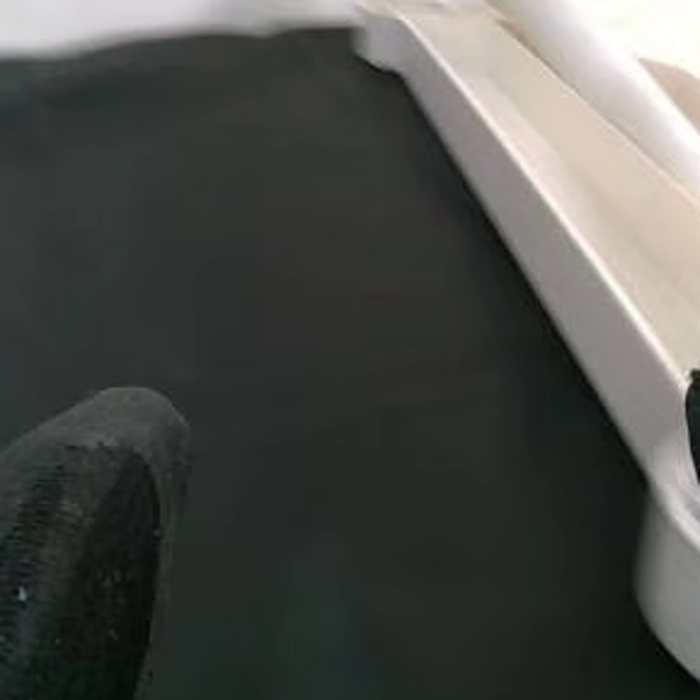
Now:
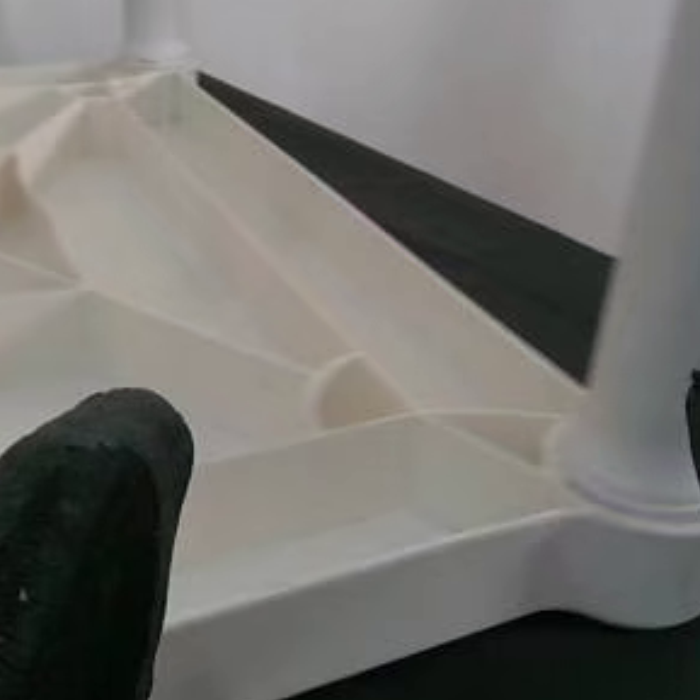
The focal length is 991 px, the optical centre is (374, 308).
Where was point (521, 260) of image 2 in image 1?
out of view
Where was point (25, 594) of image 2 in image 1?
on the gripper
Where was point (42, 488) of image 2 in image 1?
on the gripper
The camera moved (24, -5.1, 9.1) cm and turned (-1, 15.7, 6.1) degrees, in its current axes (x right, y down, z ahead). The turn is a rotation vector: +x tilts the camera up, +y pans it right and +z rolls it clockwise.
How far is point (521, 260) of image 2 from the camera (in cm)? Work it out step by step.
In image 1: out of view, so can't triangulate
Depth ≈ 44.4 cm
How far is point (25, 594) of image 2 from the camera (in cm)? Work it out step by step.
In image 1: it moves with the camera, so can't triangulate
Depth ≈ 6.5 cm
